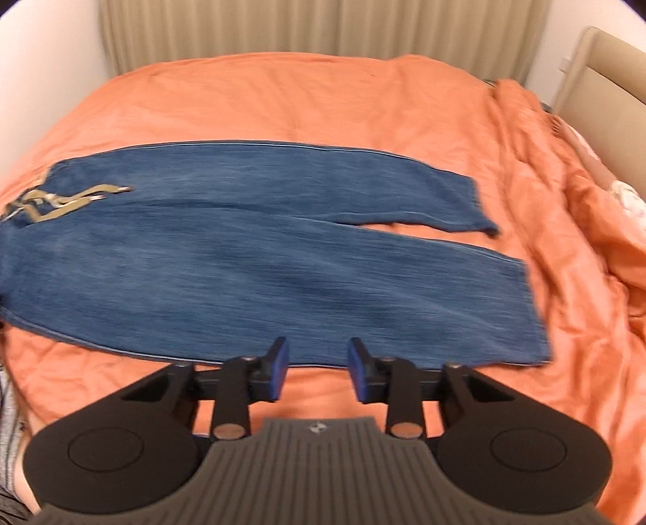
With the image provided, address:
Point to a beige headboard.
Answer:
[606, 84]

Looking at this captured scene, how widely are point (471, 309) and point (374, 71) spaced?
72.2 centimetres

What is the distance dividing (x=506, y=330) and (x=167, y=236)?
407 mm

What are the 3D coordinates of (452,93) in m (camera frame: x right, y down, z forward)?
(0.325, -0.471, 0.625)

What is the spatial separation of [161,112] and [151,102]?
0.277 feet

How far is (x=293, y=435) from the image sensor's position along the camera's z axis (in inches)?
2.18

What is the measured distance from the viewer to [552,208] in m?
0.372

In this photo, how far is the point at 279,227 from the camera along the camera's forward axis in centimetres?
33.8

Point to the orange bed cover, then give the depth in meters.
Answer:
[323,101], 0.583 meters

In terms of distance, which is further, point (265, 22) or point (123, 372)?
point (265, 22)

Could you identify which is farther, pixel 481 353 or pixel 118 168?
pixel 118 168

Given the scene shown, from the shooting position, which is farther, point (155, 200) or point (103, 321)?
point (155, 200)

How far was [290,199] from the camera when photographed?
405 mm

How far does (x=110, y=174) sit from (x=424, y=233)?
1.736 ft

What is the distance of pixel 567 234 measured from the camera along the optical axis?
1.101ft

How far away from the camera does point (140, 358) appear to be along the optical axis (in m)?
0.254

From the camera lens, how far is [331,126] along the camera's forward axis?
1.725 feet

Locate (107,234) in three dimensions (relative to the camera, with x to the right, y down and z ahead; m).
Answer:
(-0.291, -0.055, 0.322)

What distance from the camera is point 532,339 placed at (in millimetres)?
277
